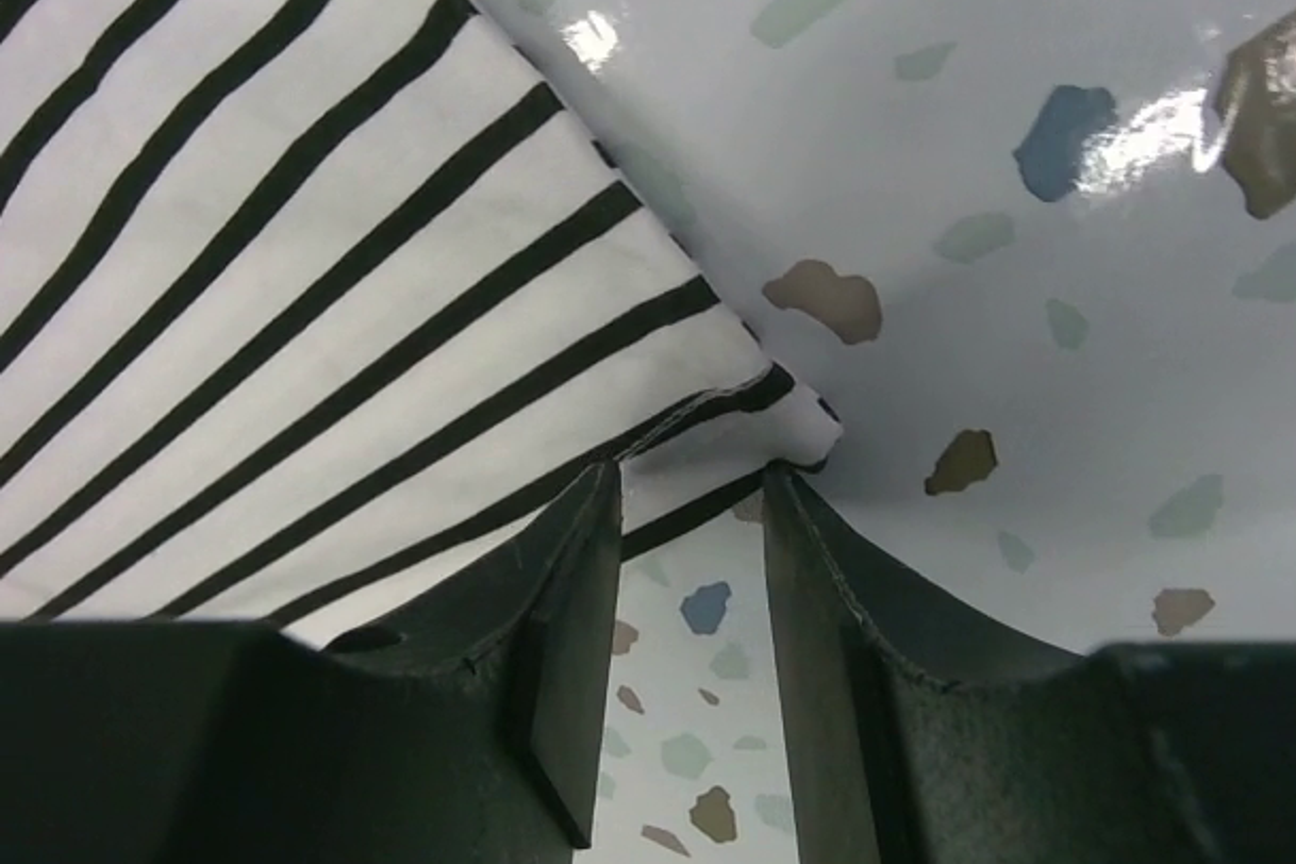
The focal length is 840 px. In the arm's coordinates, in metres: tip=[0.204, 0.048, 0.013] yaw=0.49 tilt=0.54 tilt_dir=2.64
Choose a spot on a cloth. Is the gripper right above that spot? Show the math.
Cloth: pixel (318, 288)
Where the gripper would land: (700, 469)
Error right in the picture ~ -0.079 m
Error up in the picture ~ 0.028 m
Picture right, in the arm's axes = (cos(yaw), sin(yaw)) = (cos(0.49), sin(0.49)) = (0.882, 0.471)
Picture up, in the arm's axes = (-sin(yaw), cos(yaw)) = (-0.471, 0.882)
Move = error right * picture right + error up * picture up = -0.079 * (0.882, 0.471) + 0.028 * (-0.471, 0.882) = (-0.083, -0.013) m
New position = tip + move = (0.204, 0.048) + (-0.083, -0.013) = (0.121, 0.035) m
Length of the move = sqrt((-0.083)**2 + (-0.013)**2) = 0.084 m
Lined up (within 0.02 m)? 0.084 >= 0.02, so no
